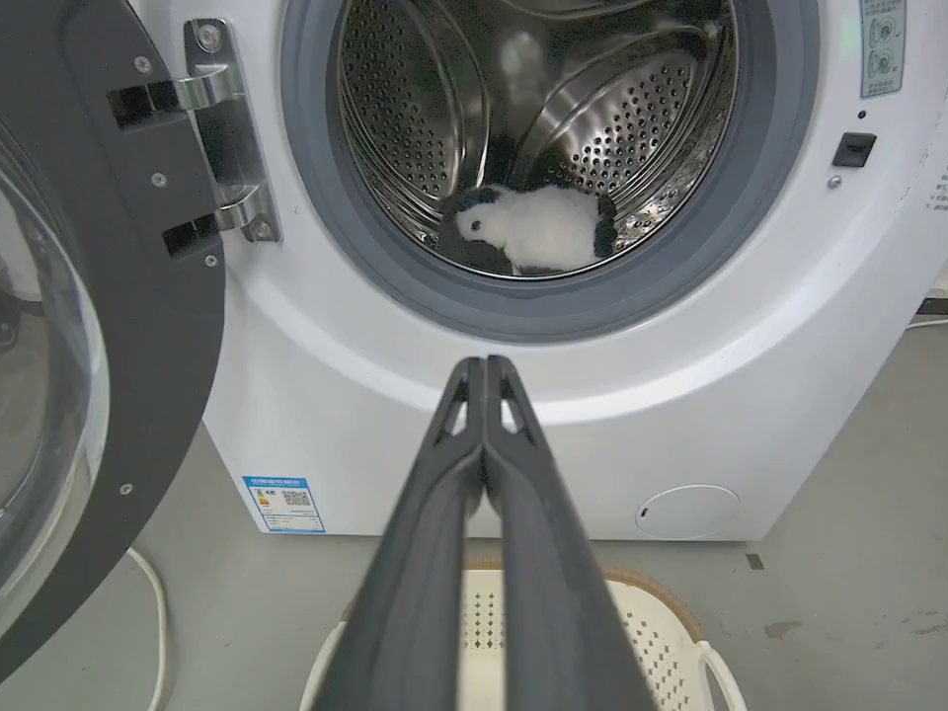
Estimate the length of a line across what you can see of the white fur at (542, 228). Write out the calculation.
Physical size ≈ 16.1 cm
Opposite edges: (458, 230), (595, 227)
Size in the image = √((595 − 458)² + (230 − 227)²) = 137 px
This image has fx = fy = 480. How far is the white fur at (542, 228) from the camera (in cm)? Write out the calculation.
Distance from the camera = focal length × physical size ÷ size in the image = 480 × 16.1 ÷ 137 = 56.4 cm
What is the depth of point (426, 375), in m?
0.443
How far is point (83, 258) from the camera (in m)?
0.242
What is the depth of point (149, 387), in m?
0.295
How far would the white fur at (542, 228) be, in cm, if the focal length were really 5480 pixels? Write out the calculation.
Distance from the camera = focal length × physical size ÷ size in the image = 5480 × 16.1 ÷ 137 = 644.0 cm
